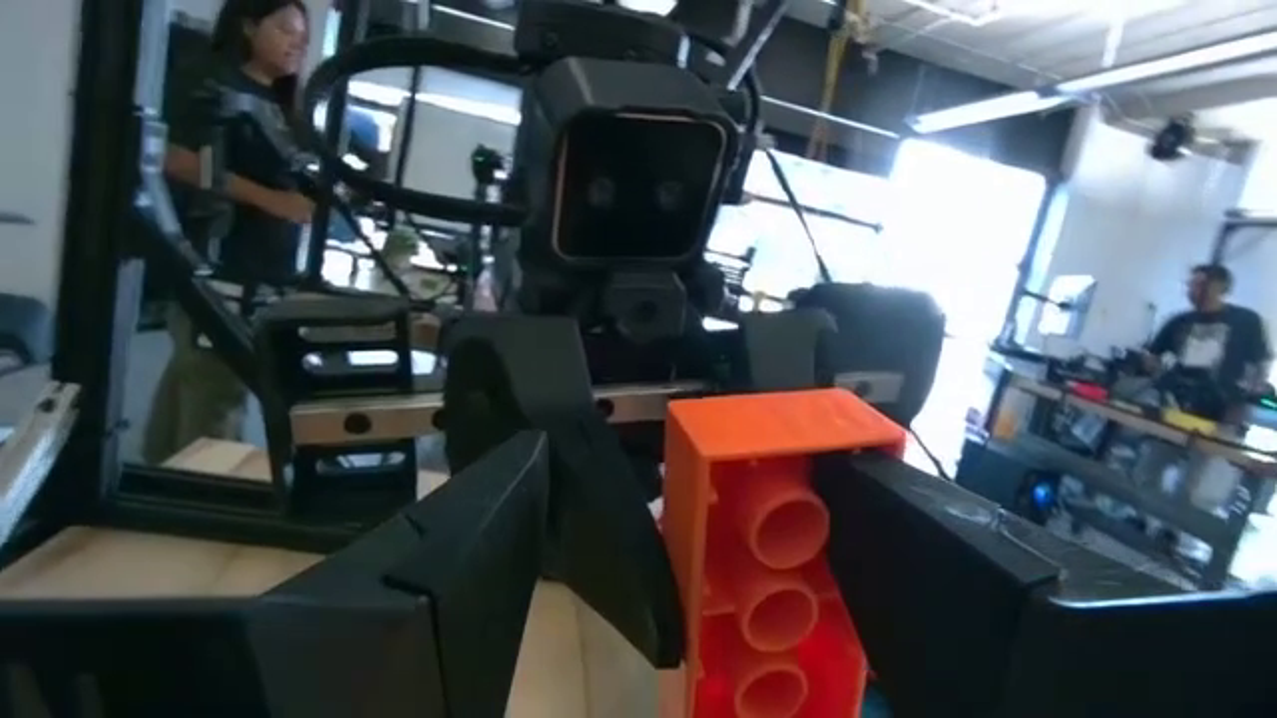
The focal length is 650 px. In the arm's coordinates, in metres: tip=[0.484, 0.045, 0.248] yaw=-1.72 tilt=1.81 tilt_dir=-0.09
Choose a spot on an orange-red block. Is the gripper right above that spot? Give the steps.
Orange-red block: at (779, 667)
Spot straight below the gripper: (678, 541)
Error right in the image ≈ 0.018 m
Error up in the image ≈ -0.012 m
Image right, in the arm's axes = (cos(yaw), sin(yaw)) = (cos(-1.72), sin(-1.72)) = (-0.149, -0.989)
Image up, in the arm's axes = (-sin(yaw), cos(yaw)) = (0.989, -0.149)
Move = error right × image right + error up × image up = 0.018 × (-0.149, -0.989) + (-0.012) × (0.989, -0.149) = (-0.015, -0.016) m
Target = tip + move = (0.484, 0.045) + (-0.015, -0.016) = (0.469, 0.029) m
Distance to move = √((-0.015)² + (-0.016)²) = 0.022 m
Lined up (within 0.02 m)? 0.022 ≥ 0.02, so no
